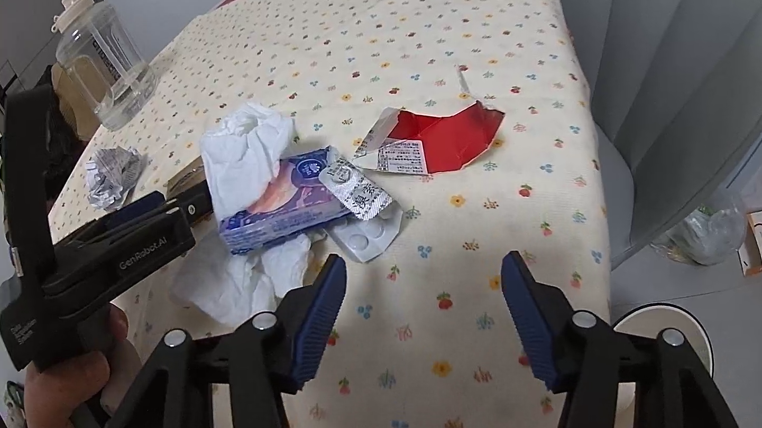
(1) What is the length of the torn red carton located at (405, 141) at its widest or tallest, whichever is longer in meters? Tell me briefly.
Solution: Approximately 0.076 metres.
